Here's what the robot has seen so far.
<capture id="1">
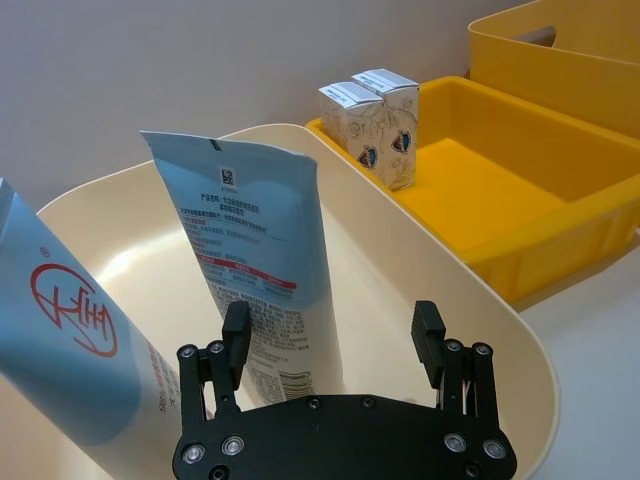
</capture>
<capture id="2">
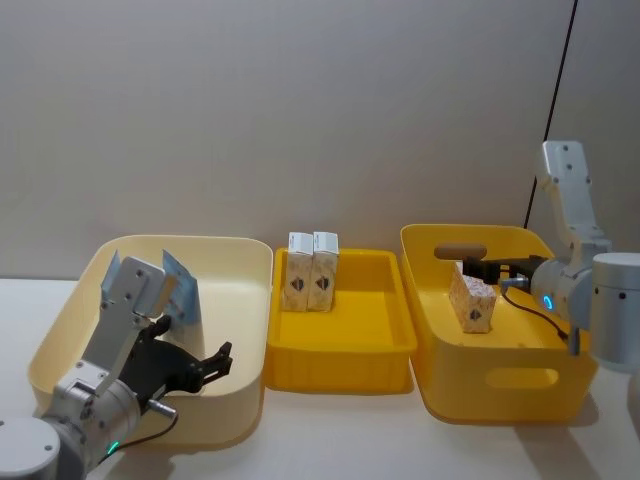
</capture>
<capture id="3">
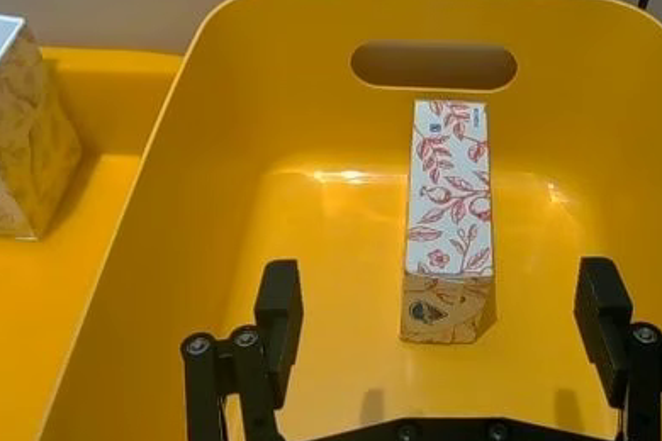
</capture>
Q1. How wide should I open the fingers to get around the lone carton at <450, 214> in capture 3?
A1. The lone carton at <450, 214> in capture 3 measures 3.6 cm across.

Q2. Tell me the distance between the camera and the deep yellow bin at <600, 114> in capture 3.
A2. The range from the camera to the deep yellow bin at <600, 114> in capture 3 is 33.1 cm.

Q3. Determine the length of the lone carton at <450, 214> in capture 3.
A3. The longest visible dimension of the lone carton at <450, 214> in capture 3 is 11.5 cm.

